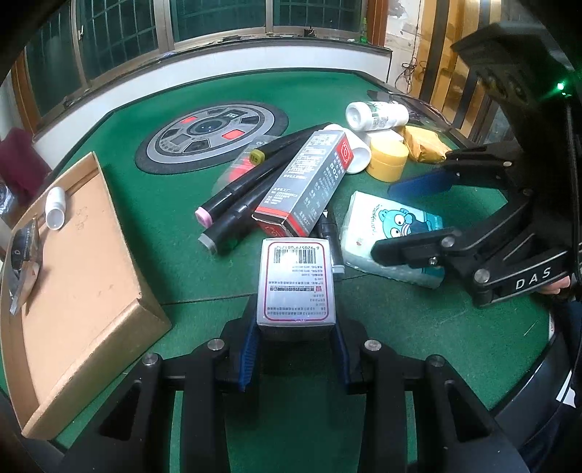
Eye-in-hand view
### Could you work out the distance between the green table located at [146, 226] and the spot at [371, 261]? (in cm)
19.5 centimeters

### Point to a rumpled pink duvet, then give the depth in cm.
I don't see the rumpled pink duvet anywhere in the frame.

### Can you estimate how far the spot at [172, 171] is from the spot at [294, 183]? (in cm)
16.9 centimeters

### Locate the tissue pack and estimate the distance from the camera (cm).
[367, 226], 14.3 centimeters

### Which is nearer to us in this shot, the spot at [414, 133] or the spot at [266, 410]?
The spot at [266, 410]

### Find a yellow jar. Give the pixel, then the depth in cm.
[387, 164], 18.4 centimeters

